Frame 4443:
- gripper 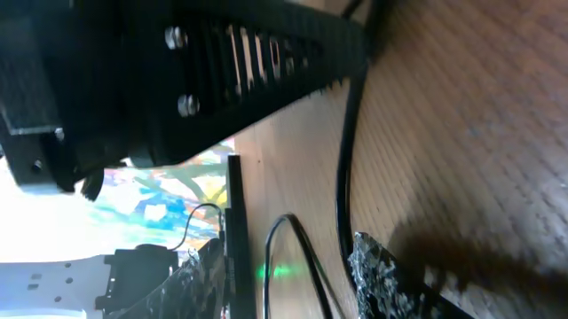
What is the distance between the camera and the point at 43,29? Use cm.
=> About 6.9 cm.
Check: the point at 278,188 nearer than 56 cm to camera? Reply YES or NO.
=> YES.
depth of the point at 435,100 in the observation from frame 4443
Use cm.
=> About 7.3 cm.
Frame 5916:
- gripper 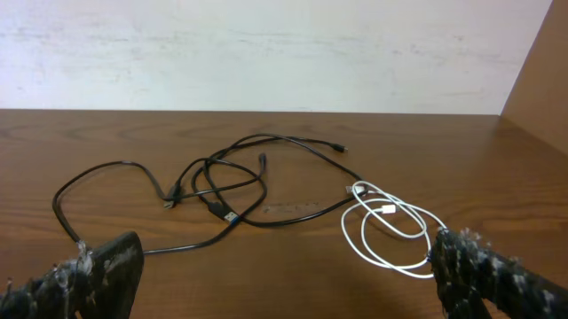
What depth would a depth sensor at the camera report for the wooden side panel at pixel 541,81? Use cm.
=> About 54.7 cm.
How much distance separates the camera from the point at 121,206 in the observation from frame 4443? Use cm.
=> About 114.6 cm.
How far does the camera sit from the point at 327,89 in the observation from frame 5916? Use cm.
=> About 59.5 cm.
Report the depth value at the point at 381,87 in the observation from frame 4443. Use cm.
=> About 9.6 cm.
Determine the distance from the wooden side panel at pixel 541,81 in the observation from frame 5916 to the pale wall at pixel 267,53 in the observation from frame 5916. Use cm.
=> About 52.9 cm.
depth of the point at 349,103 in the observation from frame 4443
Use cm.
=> About 11.5 cm.
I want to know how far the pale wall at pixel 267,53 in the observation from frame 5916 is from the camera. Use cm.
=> About 55.4 cm.
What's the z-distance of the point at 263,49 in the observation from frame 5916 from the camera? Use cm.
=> About 54.9 cm.
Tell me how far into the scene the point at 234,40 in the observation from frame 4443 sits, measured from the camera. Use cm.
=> About 9.0 cm.
